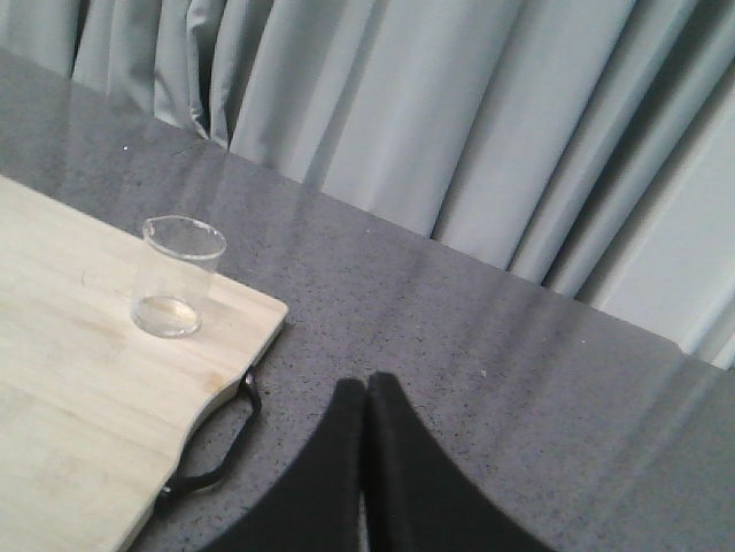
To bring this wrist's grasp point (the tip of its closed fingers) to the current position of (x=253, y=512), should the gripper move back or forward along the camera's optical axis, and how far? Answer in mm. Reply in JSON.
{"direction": "back", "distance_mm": 48}

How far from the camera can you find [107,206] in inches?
19.68

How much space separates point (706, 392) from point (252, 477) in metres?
0.55

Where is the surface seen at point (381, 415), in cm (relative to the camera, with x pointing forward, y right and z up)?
(9.5, 0.2, -2.6)

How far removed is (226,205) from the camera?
0.60m

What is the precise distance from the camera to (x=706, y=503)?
0.44 metres

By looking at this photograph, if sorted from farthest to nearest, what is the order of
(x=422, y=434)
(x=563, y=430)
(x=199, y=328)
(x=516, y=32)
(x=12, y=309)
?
1. (x=516, y=32)
2. (x=563, y=430)
3. (x=199, y=328)
4. (x=12, y=309)
5. (x=422, y=434)

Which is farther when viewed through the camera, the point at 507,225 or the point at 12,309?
the point at 507,225

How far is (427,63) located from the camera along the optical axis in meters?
0.66

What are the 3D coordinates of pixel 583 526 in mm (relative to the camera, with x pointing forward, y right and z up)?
(367, 137, -170)

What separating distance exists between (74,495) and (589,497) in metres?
0.33

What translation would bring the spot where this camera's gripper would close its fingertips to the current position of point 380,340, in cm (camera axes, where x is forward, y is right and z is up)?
(35.6, 0.7, -3.3)

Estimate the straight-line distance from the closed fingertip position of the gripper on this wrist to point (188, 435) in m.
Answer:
0.21

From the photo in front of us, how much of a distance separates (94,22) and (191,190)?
0.990ft

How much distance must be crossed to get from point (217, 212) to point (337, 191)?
225 millimetres

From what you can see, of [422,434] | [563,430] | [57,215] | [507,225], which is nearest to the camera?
[422,434]

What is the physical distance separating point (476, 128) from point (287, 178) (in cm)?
24.9

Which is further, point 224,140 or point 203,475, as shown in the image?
point 224,140

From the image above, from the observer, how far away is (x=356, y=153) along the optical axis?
74.3cm

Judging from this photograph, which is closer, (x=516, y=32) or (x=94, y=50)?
(x=516, y=32)

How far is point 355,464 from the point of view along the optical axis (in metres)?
0.08

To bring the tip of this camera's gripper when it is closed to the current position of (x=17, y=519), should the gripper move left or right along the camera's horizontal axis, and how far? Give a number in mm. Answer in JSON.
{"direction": "left", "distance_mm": 139}

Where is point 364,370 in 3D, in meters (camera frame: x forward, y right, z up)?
(0.426, -0.005, -0.081)

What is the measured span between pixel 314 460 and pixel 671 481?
46.7 cm

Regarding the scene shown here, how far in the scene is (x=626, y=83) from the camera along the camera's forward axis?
2.102 feet

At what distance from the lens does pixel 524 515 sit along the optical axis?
1.167 ft

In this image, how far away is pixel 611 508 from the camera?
39.3 cm
